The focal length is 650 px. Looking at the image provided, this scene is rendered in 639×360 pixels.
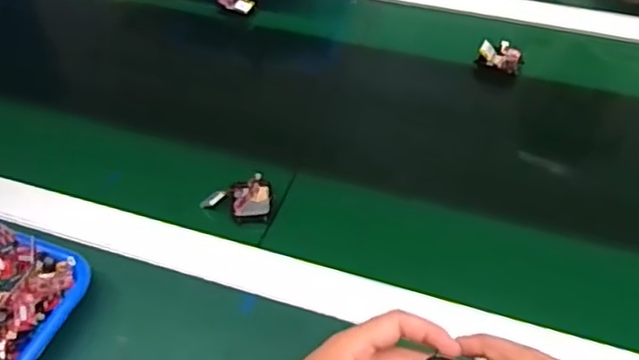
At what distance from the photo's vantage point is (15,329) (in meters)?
0.473

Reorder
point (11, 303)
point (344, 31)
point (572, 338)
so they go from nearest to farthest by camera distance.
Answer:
1. point (11, 303)
2. point (572, 338)
3. point (344, 31)

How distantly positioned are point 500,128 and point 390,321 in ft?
2.275

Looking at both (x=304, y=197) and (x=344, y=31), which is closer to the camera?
(x=304, y=197)

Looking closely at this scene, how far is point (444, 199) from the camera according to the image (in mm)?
1091

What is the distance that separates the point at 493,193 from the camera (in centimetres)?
107.5

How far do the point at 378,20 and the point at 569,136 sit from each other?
0.378m

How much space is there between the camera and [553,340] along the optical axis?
591 millimetres

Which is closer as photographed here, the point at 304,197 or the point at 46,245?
the point at 46,245

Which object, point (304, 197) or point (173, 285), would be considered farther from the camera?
point (304, 197)

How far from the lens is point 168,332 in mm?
500

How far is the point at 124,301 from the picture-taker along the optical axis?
50.5cm

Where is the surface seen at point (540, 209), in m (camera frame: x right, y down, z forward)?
(0.358, 0.047, 1.059)

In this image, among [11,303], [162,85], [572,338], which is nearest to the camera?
[11,303]

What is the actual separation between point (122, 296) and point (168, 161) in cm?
64.5

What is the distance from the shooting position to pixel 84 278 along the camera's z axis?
19.43 inches

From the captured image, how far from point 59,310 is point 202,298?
104mm

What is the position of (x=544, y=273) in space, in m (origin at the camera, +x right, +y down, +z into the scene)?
(0.209, 0.087, 0.609)

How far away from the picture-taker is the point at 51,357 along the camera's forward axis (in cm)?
47.9

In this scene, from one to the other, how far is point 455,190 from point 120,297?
707 millimetres

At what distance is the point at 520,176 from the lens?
1055mm

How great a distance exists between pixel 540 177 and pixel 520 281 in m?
0.475

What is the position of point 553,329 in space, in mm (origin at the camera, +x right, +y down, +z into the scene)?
(216, 138, 604)
